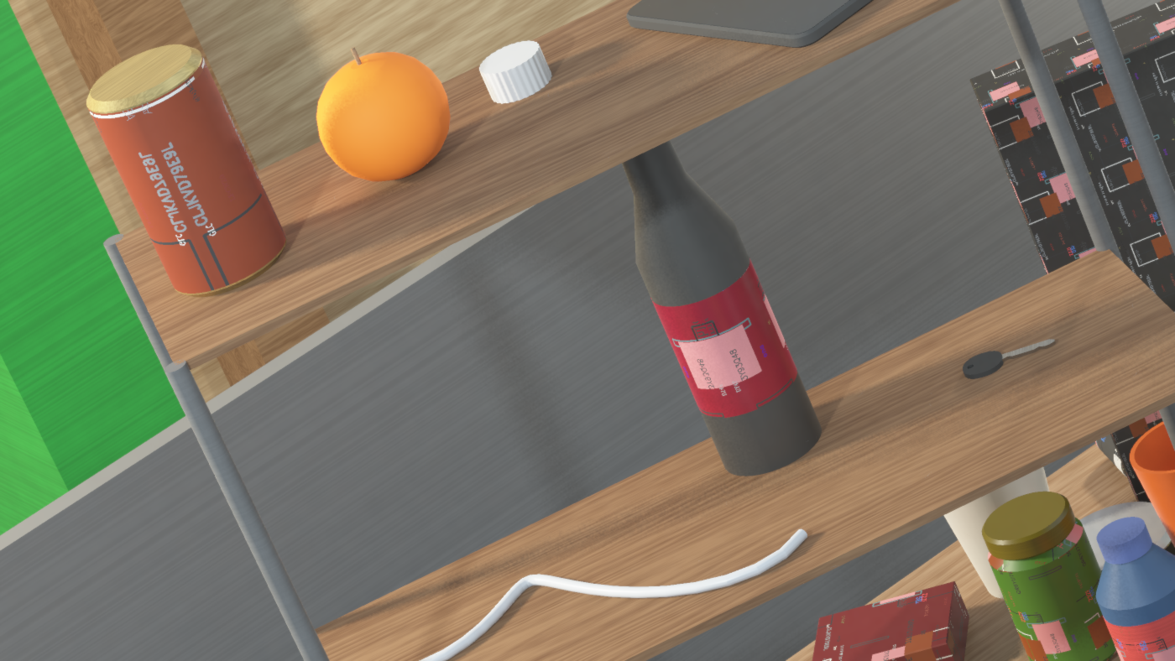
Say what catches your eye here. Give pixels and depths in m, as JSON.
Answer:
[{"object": "jar", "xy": [1048, 578], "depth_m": 3.136}, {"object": "can", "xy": [186, 170], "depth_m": 2.719}]

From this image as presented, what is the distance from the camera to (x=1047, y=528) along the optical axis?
123.17 inches

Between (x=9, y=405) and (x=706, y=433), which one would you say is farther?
(x=9, y=405)

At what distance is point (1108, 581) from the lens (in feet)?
9.996

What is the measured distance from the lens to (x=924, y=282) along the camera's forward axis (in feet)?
12.079

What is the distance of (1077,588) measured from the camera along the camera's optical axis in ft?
10.315

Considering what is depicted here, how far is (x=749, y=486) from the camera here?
293.6 cm

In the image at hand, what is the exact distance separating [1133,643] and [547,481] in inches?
24.29

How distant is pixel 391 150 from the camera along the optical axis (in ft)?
9.064

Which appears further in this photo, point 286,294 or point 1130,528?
point 1130,528

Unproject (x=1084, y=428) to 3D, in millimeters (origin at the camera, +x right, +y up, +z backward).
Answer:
(272, -54, -2844)

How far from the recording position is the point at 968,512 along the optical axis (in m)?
3.249

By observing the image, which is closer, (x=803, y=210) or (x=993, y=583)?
(x=993, y=583)

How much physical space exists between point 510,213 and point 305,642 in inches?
10.11

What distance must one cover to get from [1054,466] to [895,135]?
0.295 metres

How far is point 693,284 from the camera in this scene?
289.1 centimetres

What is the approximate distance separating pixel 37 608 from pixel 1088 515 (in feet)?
2.245

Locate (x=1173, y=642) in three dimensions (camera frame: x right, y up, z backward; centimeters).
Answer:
(34.4, -18.3, -304.5)
